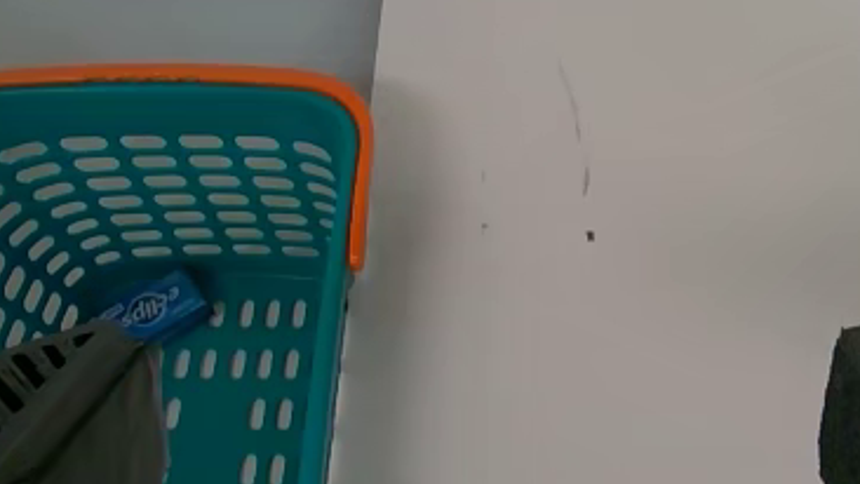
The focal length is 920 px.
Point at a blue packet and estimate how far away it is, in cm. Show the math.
Pixel: (158, 308)
Endpoints: (141, 284), (169, 339)
Size in the image = sqrt((169 - 141)^2 + (339 - 284)^2) = 62 px
True size ≈ 4.2 cm
Depth = focal length * true size / size in the image = 920 * 4.2 / 62 = 62.3 cm
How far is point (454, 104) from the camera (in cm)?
54.1
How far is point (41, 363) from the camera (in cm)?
10.1
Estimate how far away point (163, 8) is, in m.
0.65
